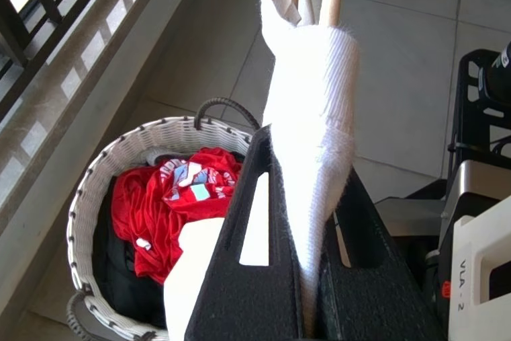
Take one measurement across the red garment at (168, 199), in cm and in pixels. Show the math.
Actual size: about 21.4 cm
Edge pixels: (130, 241), (215, 148)
Size in the image = sqrt((215 - 130)^2 + (241 - 148)^2) = 126 px
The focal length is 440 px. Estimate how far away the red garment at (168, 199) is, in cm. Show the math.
Distance from the camera = focal length * actual size / size in the image = 440 * 21.4 / 126 = 74.7 cm
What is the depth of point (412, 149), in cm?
113.8
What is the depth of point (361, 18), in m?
1.389
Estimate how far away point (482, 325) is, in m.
0.444
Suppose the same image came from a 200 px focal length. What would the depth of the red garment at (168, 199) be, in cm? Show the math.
Distance from the camera = focal length * actual size / size in the image = 200 * 21.4 / 126 = 34.0 cm
